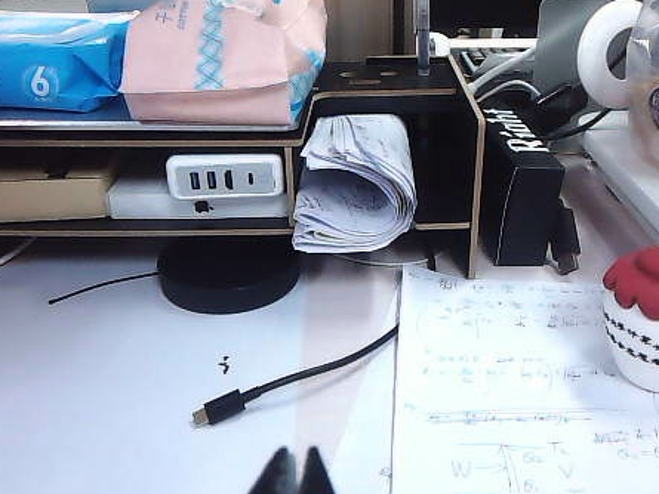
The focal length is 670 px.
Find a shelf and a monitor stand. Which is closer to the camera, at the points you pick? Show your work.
Shelf: at (365, 79), depth ≈ 55.5 cm
Monitor stand: at (227, 277), depth ≈ 45.2 cm
Compare the depths: 45.2 < 55.5
Closer to the camera: monitor stand
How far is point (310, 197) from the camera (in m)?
0.45
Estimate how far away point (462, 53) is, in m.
1.00
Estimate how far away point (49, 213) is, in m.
0.47
